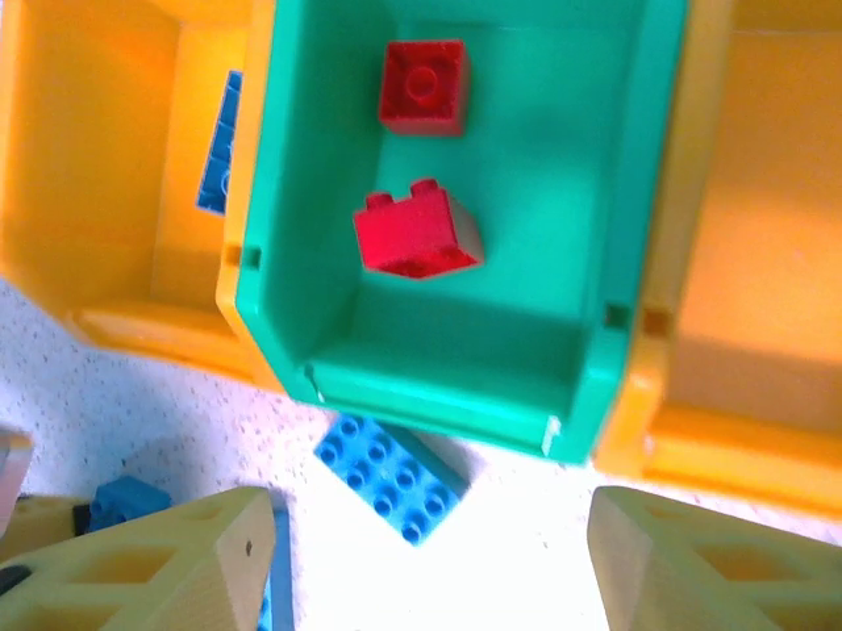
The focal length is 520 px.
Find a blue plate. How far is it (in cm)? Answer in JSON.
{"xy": [392, 476], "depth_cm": 21.5}
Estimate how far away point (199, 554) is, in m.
0.066
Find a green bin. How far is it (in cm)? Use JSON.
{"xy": [592, 381], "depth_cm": 14.1}
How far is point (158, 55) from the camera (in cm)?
25.2
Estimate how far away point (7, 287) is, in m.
0.308
